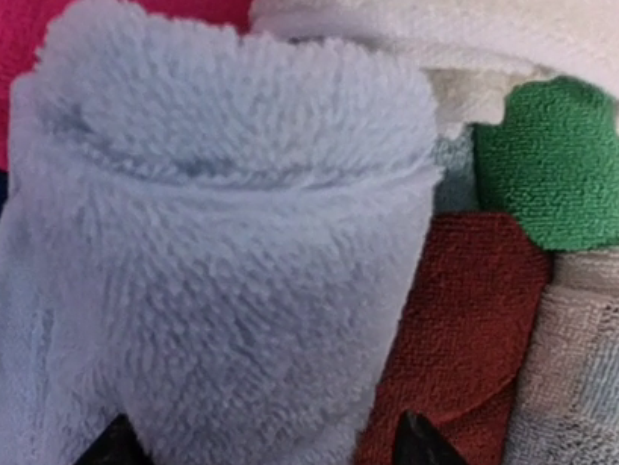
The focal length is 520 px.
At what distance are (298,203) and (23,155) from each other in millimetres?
38

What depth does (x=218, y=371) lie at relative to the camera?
0.07 m

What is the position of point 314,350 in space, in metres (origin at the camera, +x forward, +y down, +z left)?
(0.071, 0.016, -0.001)

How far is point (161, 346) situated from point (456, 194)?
8.0cm

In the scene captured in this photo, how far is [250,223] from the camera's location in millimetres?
62

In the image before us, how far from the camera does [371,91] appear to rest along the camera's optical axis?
0.202 feet

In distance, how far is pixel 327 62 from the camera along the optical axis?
59 mm

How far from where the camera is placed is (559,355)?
11.2 centimetres

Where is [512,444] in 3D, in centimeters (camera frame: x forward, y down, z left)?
(11.7, 5.4, -5.1)

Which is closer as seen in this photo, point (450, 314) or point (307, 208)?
point (307, 208)

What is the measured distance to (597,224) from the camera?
10.8 cm

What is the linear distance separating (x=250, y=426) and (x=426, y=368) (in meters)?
0.05

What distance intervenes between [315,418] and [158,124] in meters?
0.05

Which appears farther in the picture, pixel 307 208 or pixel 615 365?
pixel 615 365

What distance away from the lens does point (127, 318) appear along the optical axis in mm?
66

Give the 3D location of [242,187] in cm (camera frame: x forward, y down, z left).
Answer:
(6.1, -0.5, 0.8)

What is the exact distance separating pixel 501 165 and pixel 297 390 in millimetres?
76

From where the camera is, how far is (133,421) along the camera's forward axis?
0.243 feet

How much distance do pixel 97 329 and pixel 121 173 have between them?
2.4cm

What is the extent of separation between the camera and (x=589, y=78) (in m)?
0.08

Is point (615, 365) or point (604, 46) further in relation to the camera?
point (615, 365)
